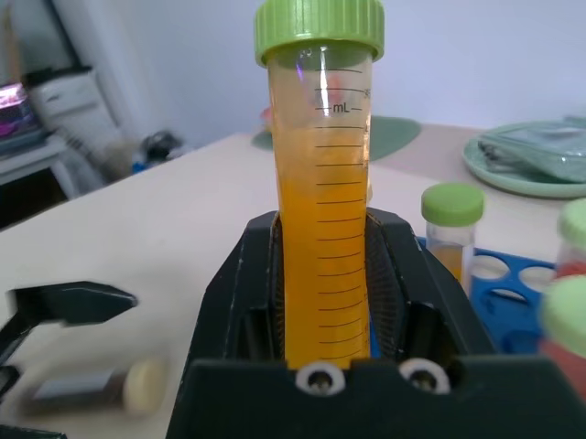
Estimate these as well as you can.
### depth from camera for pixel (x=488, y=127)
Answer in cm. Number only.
56.7

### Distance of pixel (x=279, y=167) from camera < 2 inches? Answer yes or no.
No.

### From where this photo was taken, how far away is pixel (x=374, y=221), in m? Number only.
0.096

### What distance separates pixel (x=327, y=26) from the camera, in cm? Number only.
7.6

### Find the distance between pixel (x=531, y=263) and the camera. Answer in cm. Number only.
25.5

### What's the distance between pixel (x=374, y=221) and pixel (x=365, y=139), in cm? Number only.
2.2

